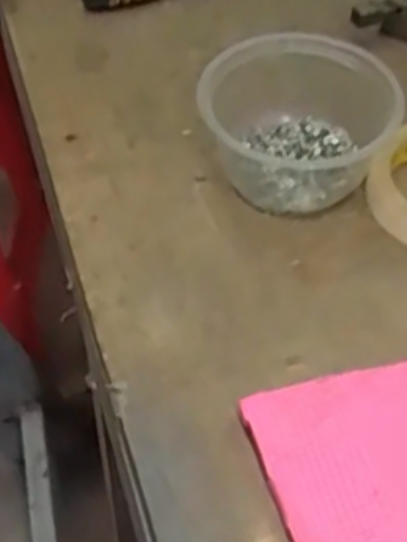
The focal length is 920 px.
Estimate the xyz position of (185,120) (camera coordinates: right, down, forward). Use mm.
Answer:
(-12, -97, 600)

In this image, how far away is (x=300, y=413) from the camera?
448mm

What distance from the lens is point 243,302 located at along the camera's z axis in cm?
50.3

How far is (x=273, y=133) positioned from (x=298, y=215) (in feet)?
0.210

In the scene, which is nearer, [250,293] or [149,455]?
[149,455]

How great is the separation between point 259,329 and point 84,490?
0.735m

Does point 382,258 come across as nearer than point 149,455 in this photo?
No

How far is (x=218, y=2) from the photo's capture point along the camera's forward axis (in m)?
0.679

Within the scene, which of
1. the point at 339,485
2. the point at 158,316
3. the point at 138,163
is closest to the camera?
the point at 339,485

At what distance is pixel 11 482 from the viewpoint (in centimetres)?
118.2

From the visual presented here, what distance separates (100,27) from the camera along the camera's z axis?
2.145 feet

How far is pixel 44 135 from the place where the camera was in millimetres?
578

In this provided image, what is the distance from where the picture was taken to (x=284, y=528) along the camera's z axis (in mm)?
418

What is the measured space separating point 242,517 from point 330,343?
111mm

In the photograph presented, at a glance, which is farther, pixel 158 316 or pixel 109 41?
pixel 109 41

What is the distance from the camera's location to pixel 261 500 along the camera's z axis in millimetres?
429

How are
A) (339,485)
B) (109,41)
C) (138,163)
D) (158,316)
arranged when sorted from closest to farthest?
1. (339,485)
2. (158,316)
3. (138,163)
4. (109,41)

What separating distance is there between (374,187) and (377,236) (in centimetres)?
3.1

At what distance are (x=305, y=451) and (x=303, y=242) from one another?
0.456 feet

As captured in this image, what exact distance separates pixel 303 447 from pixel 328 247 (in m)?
0.136

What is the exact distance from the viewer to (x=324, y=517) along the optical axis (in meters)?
0.417

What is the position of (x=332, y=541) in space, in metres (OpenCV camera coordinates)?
(0.057, 0.120, 0.410)

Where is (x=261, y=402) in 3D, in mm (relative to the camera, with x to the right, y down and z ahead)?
(28, 64, 452)
